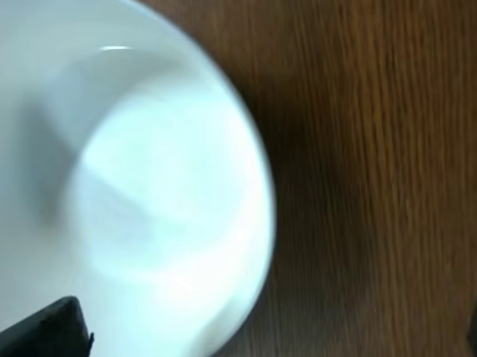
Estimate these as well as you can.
> Follow the gripper's pointing line: does it get within 41 mm of the white bowl at [68, 164]? Return JSON.
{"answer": false}
> How much more must the gripper move forward for its fingers to be level with the white bowl at [68, 164] (mm)? A rough figure will do. Return JSON.
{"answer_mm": 77}
